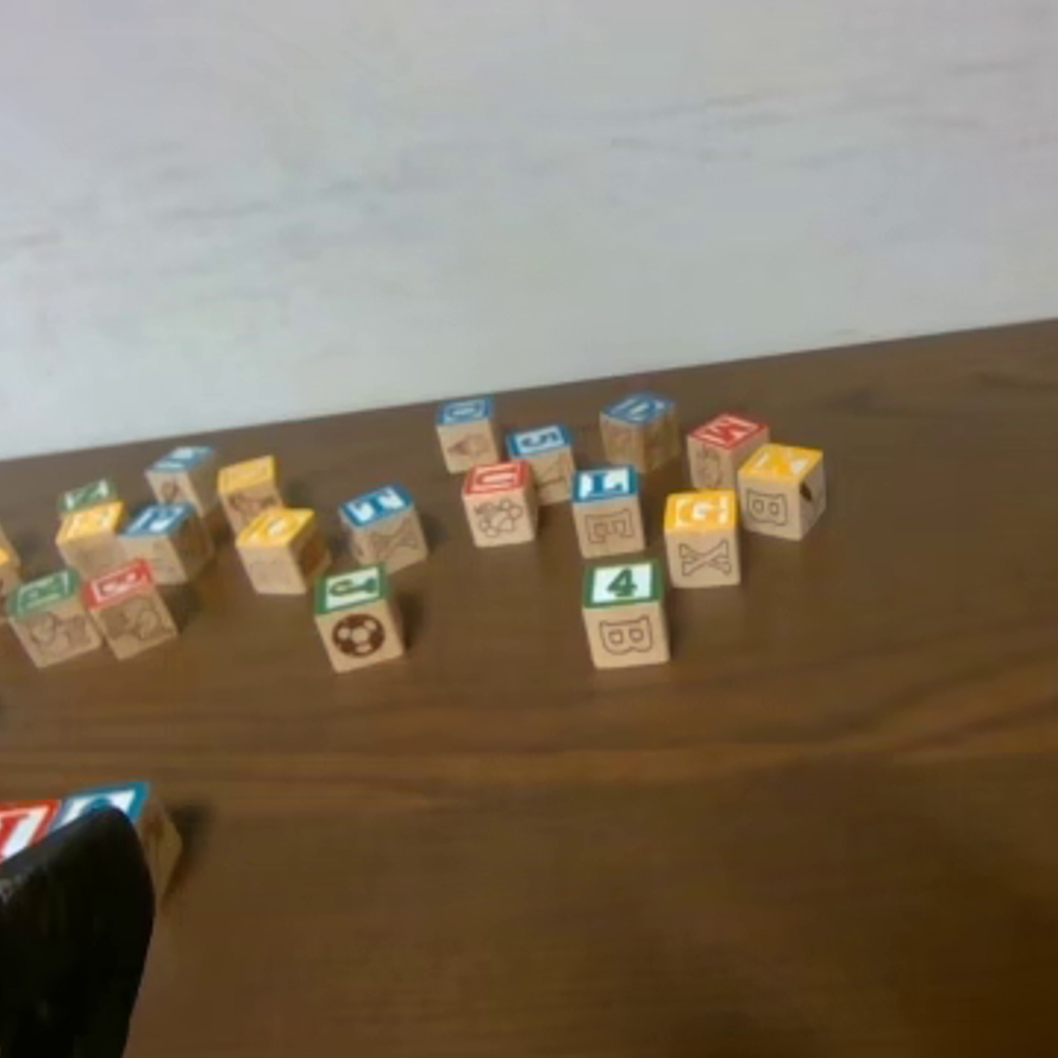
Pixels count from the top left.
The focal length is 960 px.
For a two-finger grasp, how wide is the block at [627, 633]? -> Side to side, the width of the block at [627, 633] is about 1.1in.
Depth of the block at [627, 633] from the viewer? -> The distance from the camera to the block at [627, 633] is 14.5in.
